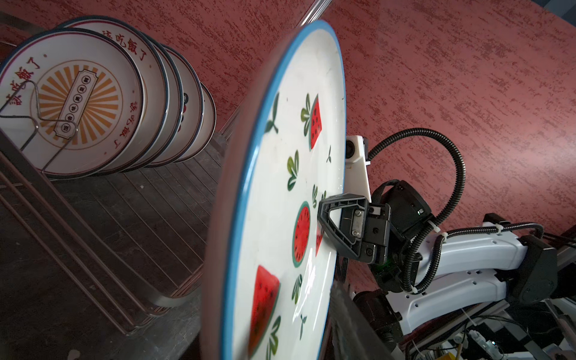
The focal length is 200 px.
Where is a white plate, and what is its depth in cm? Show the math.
Pixel: (63, 58)
Endpoints: (50, 30), (101, 168)
Apparent span = sqrt((101 - 50)^2 + (168 - 30)^2) = 147 px
Physical span: about 17.9 cm
Distance from the camera = focal length * physical span / apparent span = 200 * 17.9 / 147 = 24.4 cm
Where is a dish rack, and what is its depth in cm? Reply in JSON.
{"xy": [121, 228], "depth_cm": 29.2}
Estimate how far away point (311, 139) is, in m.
0.142
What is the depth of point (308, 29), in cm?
8.2
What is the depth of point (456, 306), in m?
0.344
